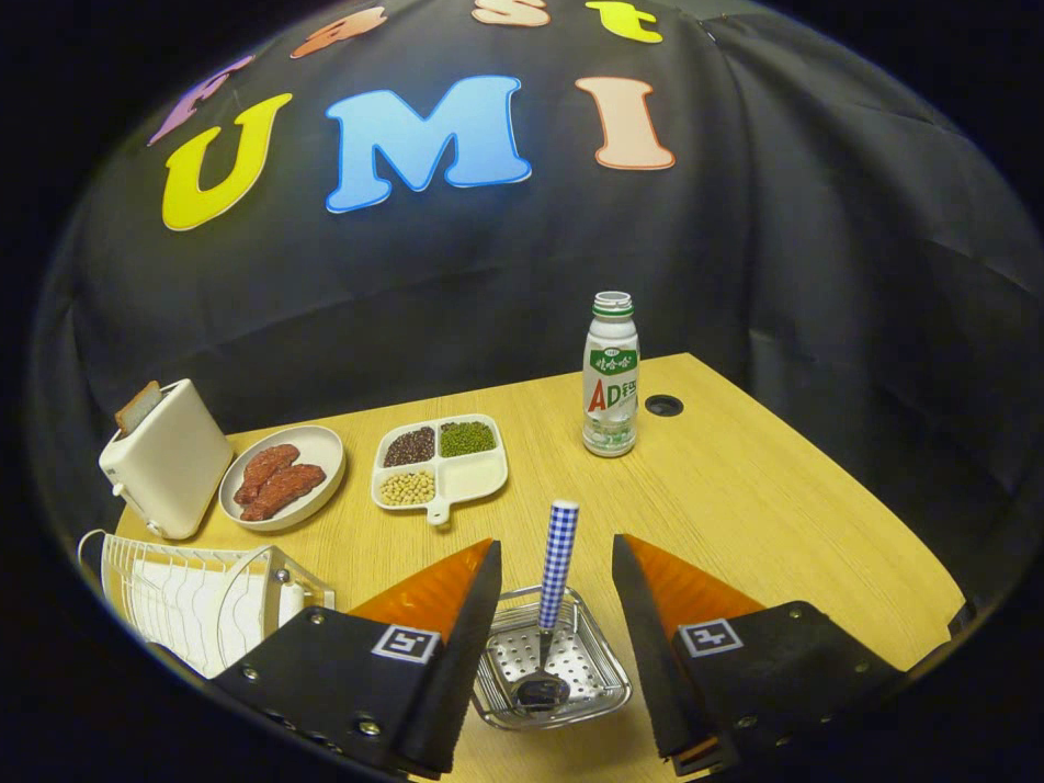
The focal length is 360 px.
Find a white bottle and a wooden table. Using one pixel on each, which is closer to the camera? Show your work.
White bottle: pixel (612, 377), depth ≈ 32.0 cm
Wooden table: pixel (757, 510), depth ≈ 28.4 cm
Depths: 28.4 < 32.0
Closer: wooden table
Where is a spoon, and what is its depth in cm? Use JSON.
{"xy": [554, 580], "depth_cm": 13.0}
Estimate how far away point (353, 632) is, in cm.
6.1
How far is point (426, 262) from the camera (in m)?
0.517
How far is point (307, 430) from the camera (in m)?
0.417
